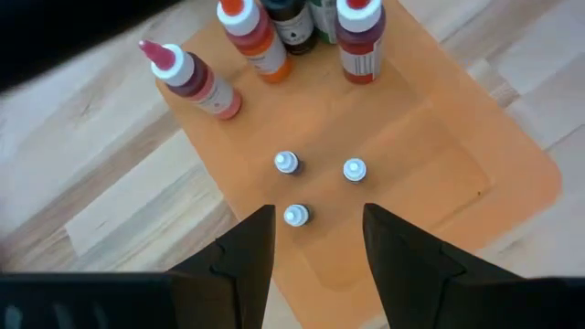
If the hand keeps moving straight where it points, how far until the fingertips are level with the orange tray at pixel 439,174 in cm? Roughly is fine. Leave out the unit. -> 13
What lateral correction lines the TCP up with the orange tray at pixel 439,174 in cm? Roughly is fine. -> right 11
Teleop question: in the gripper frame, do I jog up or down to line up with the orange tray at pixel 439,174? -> down
